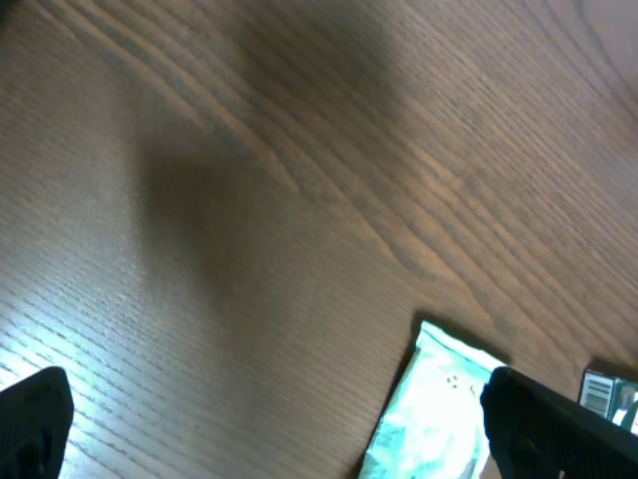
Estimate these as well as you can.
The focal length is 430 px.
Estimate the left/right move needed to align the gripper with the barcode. right: 228 millimeters
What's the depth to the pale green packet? 240 millimeters
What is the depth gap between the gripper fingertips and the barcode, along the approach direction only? 151 millimeters
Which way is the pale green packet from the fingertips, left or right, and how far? right: 89 millimeters
